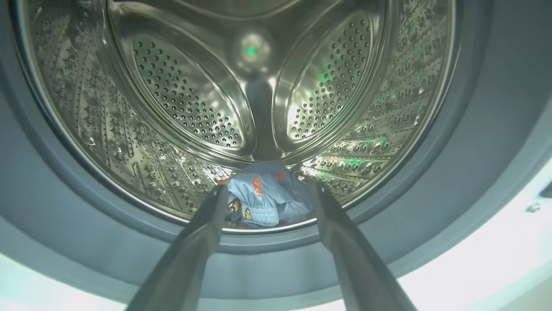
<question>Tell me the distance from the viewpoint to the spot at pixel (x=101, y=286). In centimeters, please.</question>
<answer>Estimated at 13.5 centimeters.</answer>
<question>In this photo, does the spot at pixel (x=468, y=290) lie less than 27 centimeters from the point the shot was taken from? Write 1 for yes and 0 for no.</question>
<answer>1</answer>
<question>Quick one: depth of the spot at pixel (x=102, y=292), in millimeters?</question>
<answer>133 millimeters, roughly.</answer>
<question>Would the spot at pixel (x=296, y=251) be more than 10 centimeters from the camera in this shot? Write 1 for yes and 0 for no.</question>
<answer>1</answer>
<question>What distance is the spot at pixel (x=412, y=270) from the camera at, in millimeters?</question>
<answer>The depth is 159 millimeters.</answer>
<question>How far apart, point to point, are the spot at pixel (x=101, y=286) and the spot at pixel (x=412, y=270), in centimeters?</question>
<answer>They're about 22.2 centimeters apart.</answer>
